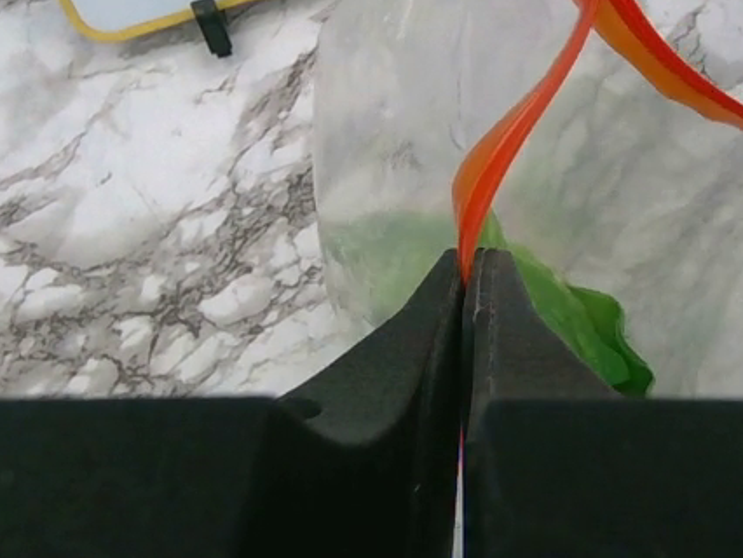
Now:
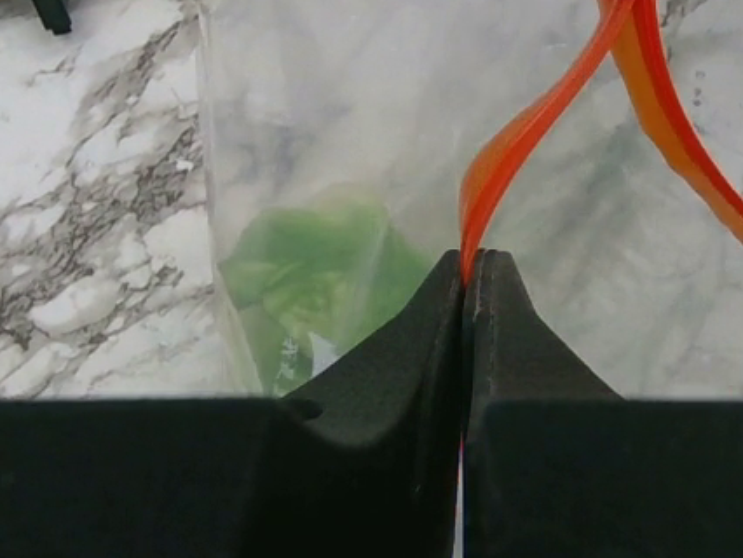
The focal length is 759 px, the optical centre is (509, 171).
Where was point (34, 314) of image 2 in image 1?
[203, 306]
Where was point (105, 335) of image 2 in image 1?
[262, 327]
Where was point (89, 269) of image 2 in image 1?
[248, 267]
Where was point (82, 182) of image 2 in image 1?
[242, 189]
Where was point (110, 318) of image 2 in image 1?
[266, 311]
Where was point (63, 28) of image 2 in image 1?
[225, 52]
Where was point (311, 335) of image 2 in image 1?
hidden
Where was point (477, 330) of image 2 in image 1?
on the gripper
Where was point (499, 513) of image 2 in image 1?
on the gripper
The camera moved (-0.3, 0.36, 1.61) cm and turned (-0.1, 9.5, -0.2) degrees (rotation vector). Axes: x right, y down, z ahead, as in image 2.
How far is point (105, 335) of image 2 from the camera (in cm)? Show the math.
In image 1: (262, 327)
Lens distortion: small
With the camera's turn undone = (262, 327) rotated by (0.1, -9.5, 0.2) degrees = (113, 336)
Disparity in x = 113 − 105 = 8 px, too small to triangulate
Estimated depth ≈ 35.5 cm
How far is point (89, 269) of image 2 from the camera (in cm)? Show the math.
In image 1: (248, 267)
Lens distortion: small
With the camera's turn undone = (248, 267) rotated by (0.1, -9.5, 0.2) degrees = (97, 272)
Disparity in x = 97 − 89 = 8 px, too small to triangulate
Estimated depth ≈ 36.4 cm
